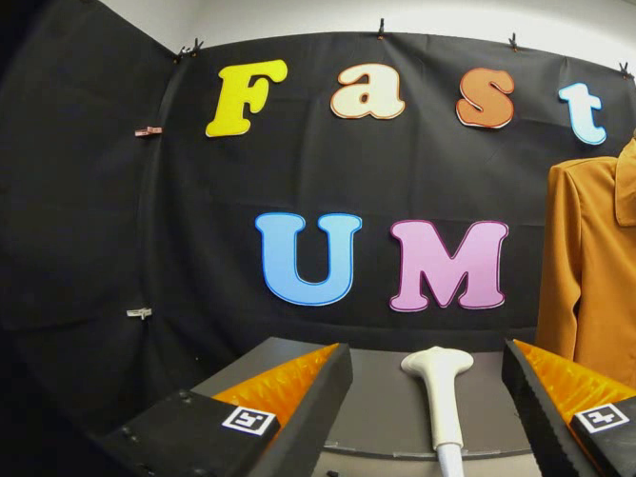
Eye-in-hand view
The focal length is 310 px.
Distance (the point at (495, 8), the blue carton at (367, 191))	Not in this picture
farther item, the shirt vs the point at (379, 298)	The point at (379, 298)
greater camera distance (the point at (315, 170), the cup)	Not in the image
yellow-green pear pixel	Not found
the point at (432, 287) camera distance	929 mm
